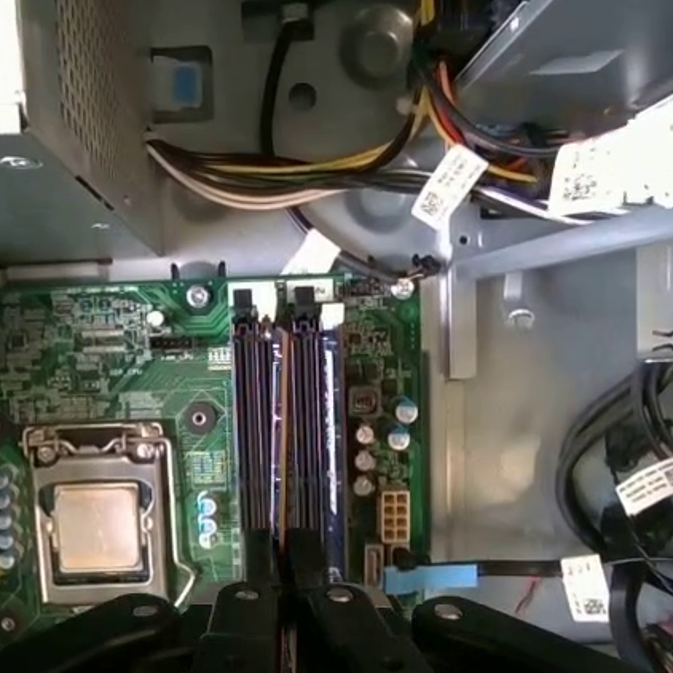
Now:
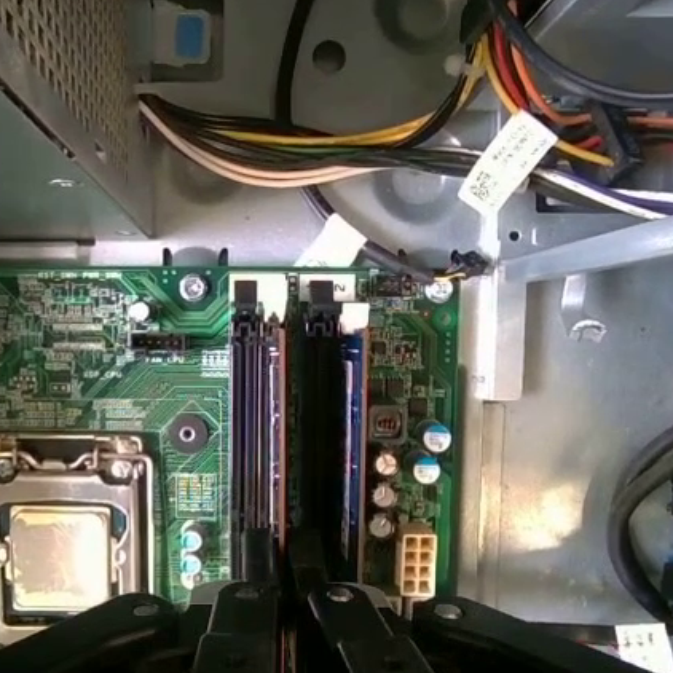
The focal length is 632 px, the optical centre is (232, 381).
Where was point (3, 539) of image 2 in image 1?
[49, 514]
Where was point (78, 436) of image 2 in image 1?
[108, 424]
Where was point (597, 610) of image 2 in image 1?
[549, 550]
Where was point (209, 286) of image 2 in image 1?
[212, 294]
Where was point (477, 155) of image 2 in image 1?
[428, 176]
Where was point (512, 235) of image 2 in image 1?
[462, 239]
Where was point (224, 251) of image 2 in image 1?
[221, 263]
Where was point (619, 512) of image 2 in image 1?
[564, 467]
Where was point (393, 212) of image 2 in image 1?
[361, 224]
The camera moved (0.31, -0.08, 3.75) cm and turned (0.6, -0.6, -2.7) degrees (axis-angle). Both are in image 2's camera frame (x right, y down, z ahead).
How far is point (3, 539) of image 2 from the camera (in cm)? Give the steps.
Match in image 1: (49, 514)
Lens distortion: small
With the camera's turn undone = (49, 514) rotated by (-0.6, 0.6, 2.7) degrees = (50, 512)
Parallax in x = 50 - 3 = 47 px
Pixels from centre = 50 - 232 = -182 px
Depth = (focal length * move right - pixels from centre * move ahead) / parallax = (632 * 0.31 - (-182) * 3.75) / 47 = (195.92 - (-682.5)) / 47 = 878.42 / 47 = 18.7 cm
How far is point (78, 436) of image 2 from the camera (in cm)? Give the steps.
Match in image 1: (108, 424)
Lens distortion: small
With the camera's turn undone = (108, 424) rotated by (-0.6, 0.6, 2.7) degrees = (113, 425)
Parallax in x = 113 - 78 = 35 px
Pixels from centre = 113 - 232 = -119 px
Depth = (focal length * move right - pixels from centre * move ahead) / parallax = (632 * 0.31 - (-119) * 3.75) / 35 = (195.92 - (-446.25)) / 35 = 642.17 / 35 = 18.3 cm
